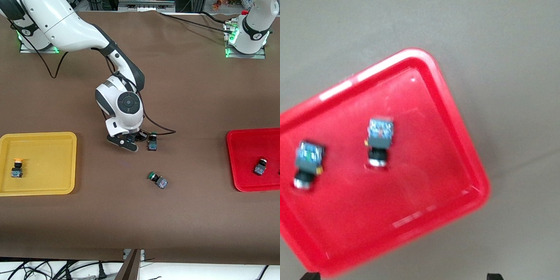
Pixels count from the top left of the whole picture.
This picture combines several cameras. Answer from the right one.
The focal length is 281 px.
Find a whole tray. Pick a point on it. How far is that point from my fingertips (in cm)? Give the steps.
Where the fingertips would meet: pixel (405, 279), depth ≈ 16.4 cm
Whole tray: pixel (449, 207), depth ≈ 45.9 cm
Ahead = object depth - fingertip depth = 45.9 - 16.4 = 29.5 cm
Right of the fingertips ≈ 5.5 cm
Down from the fingertips ≈ -0.6 cm
Distance = √(ahead² + right² + down²) = √(29.5² + 5.5² + (-0.6)²) = 30.0 cm
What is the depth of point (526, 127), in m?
0.449
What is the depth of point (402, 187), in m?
0.460
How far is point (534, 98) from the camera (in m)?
0.437
